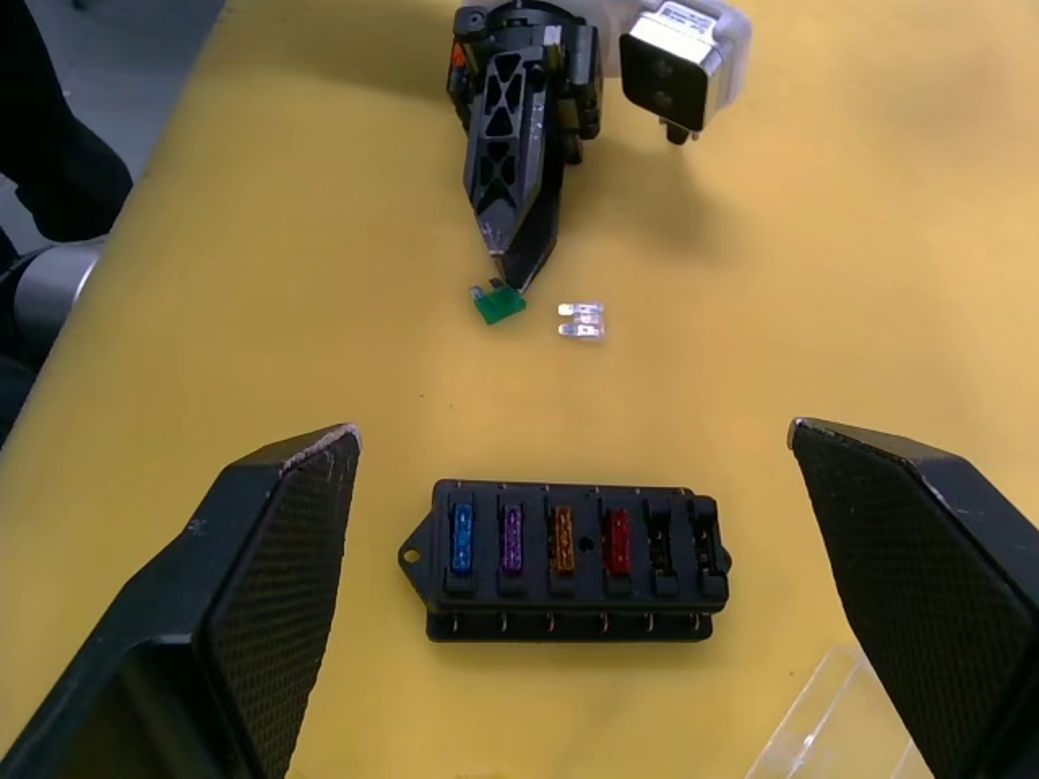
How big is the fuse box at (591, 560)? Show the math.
Physical span ≈ 10.2 cm
Edges: (400, 560), (729, 560)
Span in the image = 729 - 400 = 329 px
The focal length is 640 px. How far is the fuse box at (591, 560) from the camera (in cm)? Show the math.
Distance from the camera = focal length · physical span / span in the image = 640 · 10.2 / 329 = 19.8 cm
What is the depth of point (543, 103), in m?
0.241
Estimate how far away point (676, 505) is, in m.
0.202
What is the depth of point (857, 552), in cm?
8.5
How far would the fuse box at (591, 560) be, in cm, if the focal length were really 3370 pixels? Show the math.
Distance from the camera = focal length · physical span / span in the image = 3370 · 10.2 / 329 = 104.5 cm
